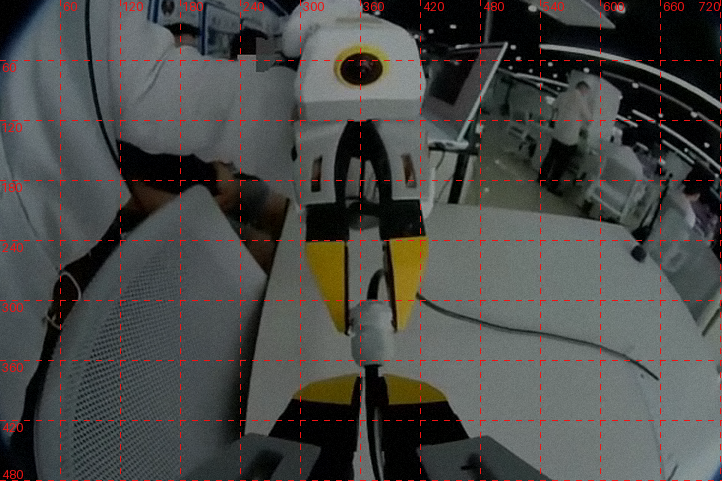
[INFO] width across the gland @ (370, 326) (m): 0.022
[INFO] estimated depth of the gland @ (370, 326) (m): 0.124
